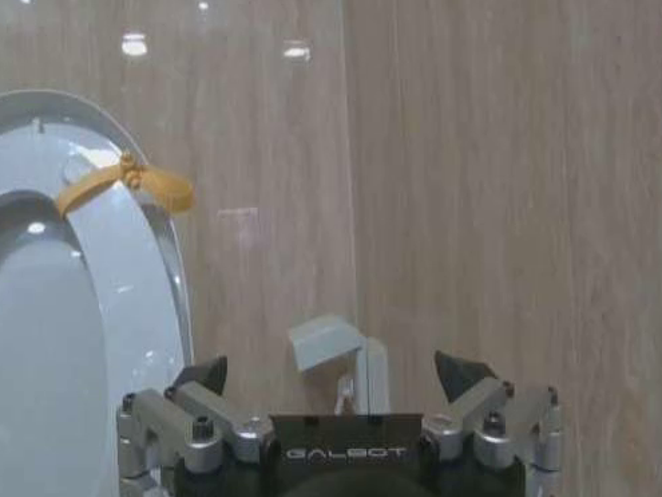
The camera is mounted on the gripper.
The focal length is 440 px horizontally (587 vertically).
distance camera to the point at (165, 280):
19 inches
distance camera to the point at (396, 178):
24 inches
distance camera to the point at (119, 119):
29 inches
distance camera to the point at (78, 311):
20 inches
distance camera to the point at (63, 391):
19 inches
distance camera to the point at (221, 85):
31 inches
